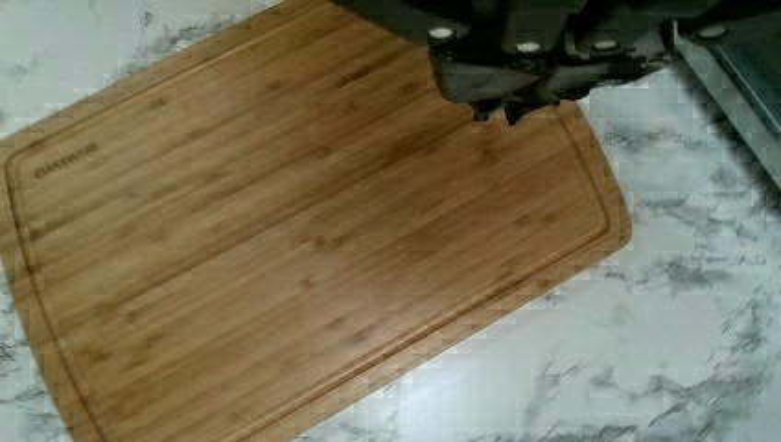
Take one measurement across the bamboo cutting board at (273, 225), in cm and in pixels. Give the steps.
Actual span ≈ 35.3 cm
Endpoints: (34, 345), (478, 123)
Apparent span = √((478 − 34)² + (345 − 123)²) = 496 px
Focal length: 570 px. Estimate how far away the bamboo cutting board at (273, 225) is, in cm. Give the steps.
Distance = focal length × actual span ÷ apparent span = 570 × 35.3 ÷ 496 = 40.6 cm
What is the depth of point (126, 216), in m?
0.413
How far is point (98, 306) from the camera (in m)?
0.399
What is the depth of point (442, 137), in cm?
42.6
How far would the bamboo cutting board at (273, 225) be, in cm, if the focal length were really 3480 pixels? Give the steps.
Distance = focal length × actual span ÷ apparent span = 3480 × 35.3 ÷ 496 = 247.7 cm
